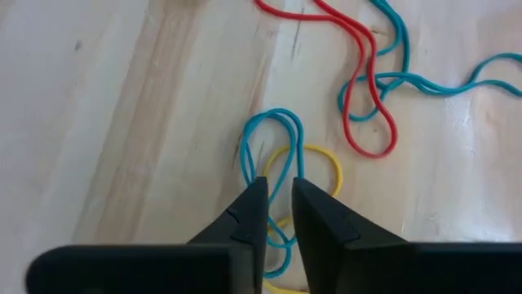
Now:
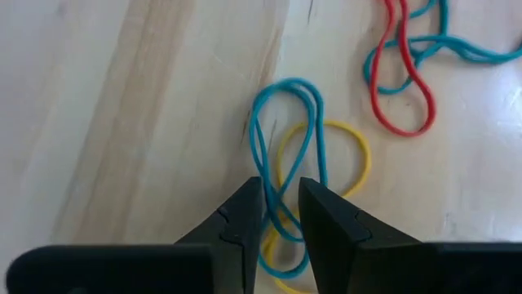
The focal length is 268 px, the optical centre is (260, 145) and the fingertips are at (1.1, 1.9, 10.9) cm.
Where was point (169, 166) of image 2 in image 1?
[172, 182]
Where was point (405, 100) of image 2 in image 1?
[373, 126]
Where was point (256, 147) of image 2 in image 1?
[246, 166]
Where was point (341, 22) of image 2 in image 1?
[320, 58]
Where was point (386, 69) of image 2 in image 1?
[357, 99]
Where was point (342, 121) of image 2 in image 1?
[320, 145]
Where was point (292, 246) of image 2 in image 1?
[275, 250]
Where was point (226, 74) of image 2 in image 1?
[221, 102]
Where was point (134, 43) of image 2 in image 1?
[142, 75]
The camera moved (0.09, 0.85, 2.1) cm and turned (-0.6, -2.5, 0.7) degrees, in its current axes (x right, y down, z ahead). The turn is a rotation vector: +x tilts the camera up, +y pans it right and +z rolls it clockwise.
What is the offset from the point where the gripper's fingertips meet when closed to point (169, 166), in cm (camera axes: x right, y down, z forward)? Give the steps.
Match in image 1: (172, 182)
Lens distortion: small
Without the rotation = (172, 182) rotated by (0.6, 2.5, -0.7) degrees = (185, 180)
Shift in x = 185 − 169 = 16 px
Pixels from centre = 185 − 260 = -75 px
Depth = (focal length × move right − pixels from centre × move ahead) / shift = (268 × 0.09 − (-75) × 2.1) / 16 = (24.12 − (-157.5)) / 16 = 181.62 / 16 = 11.4 cm
Right of the camera = (x − centre x) × depth / focal length = (169 − 260) × 11.4 / 268 = -3.9 cm
Down from the camera = (y − centre y) × depth / focal length = (166 − 145) × 11.4 / 268 = 0.9 cm
Offset = (right, down, depth) − fingertips = (-3.9, 0.9, 11.4) − (1.1, 1.9, 10.9) = (-5.0, -1.0, 0.5) cm
Would closing now pinch that exact spot? maybe
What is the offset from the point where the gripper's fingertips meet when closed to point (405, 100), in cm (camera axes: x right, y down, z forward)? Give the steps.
Match in image 1: (373, 126)
Lens distortion: small
Without the rotation = (373, 126) rotated by (0.6, 2.5, -0.7) degrees = (387, 121)
Shift in y = 121 − 100 = 21 px
Pixels from centre = 121 − 145 = -24 px
Depth = (focal length × move down − pixels from centre × move ahead) / shift = (268 × 0.85 − (-24) × 2.1) / 21 = (227.8 − (-50.4)) / 21 = 278.2 / 21 = 13.2 cm
Right of the camera ≈ 7.3 cm
Down from the camera ≈ -2.3 cm
Offset = (right, down, depth) − fingertips = (7.3, -2.3, 13.2) − (1.1, 1.9, 10.9) = (6.2, -4.2, 2.3) cm
Would closing now pinch that exact spot? no
